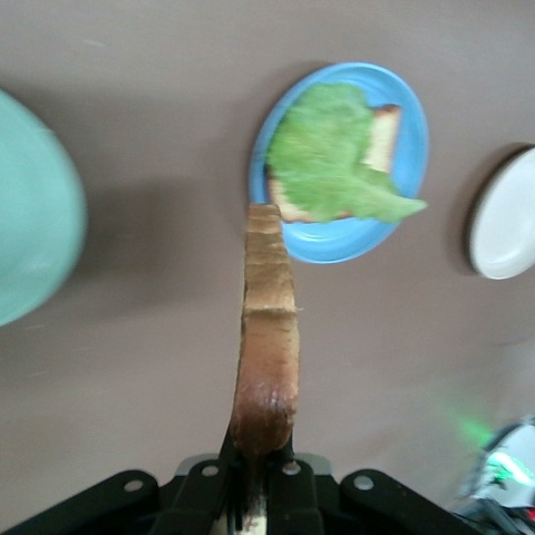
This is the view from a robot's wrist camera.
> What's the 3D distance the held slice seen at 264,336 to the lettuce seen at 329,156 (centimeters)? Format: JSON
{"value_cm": 28.4}
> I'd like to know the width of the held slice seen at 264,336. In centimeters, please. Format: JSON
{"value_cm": 1.8}
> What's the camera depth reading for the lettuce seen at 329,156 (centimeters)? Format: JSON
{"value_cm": 38.7}
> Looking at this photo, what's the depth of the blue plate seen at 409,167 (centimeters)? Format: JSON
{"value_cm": 47.3}
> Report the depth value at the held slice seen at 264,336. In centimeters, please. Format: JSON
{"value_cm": 13.5}
